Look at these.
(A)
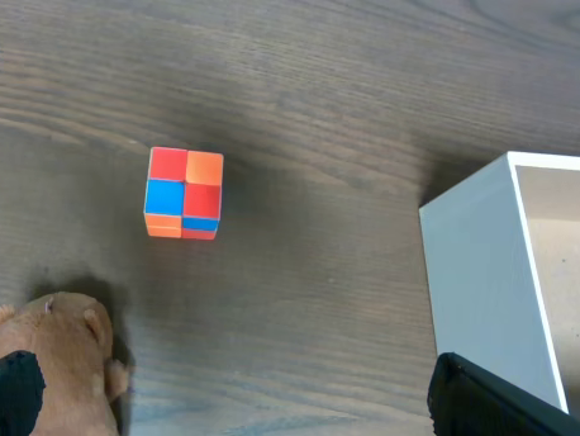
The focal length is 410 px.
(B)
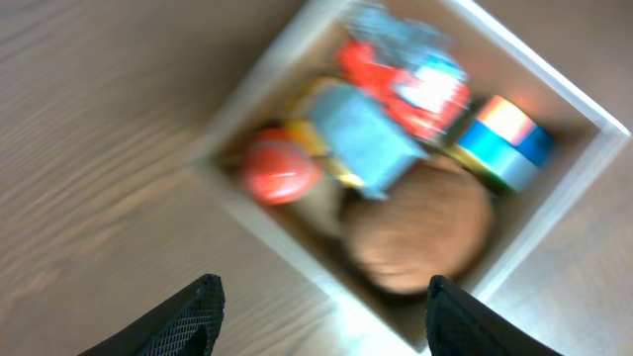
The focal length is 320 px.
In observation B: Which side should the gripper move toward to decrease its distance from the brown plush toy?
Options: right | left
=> right
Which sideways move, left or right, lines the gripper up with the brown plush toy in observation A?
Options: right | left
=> left
